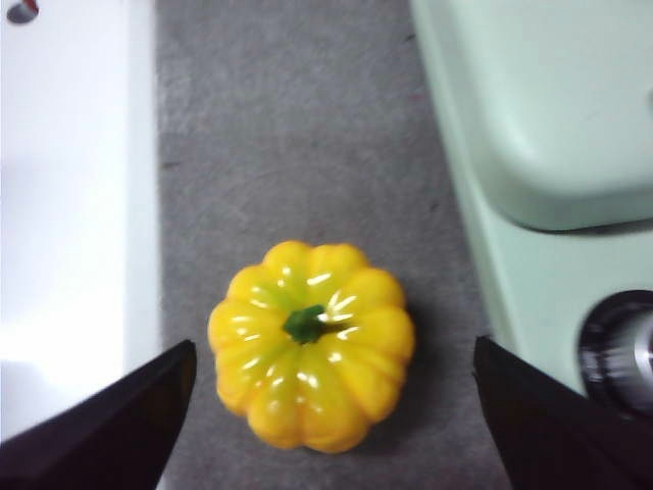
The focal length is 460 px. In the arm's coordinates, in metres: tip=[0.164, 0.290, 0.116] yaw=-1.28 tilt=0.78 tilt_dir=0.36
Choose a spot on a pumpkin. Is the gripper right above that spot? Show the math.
Pumpkin: at (311, 342)
Where the gripper would land: (343, 373)
Offset right in the image: about -0.011 m
Offset up in the image: about 0.011 m
Image right, in the arm's axes = (cos(yaw), sin(yaw)) = (cos(-1.28), sin(-1.28)) = (0.287, -0.958)
Image up, in the arm's axes = (-sin(yaw), cos(yaw)) = (0.958, 0.287)
Move = offset right * image right + offset up * image up = -0.011 * (0.287, -0.958) + 0.011 * (0.958, 0.287) = (0.007, 0.014) m
Goal = tip + move = (0.164, 0.290) + (0.007, 0.014) = (0.171, 0.304) m
Length of the move = sqrt(0.007^2 + 0.014^2) = 0.016 m
Lined up (within 0.02 m)? 0.016 < 0.02, so yes
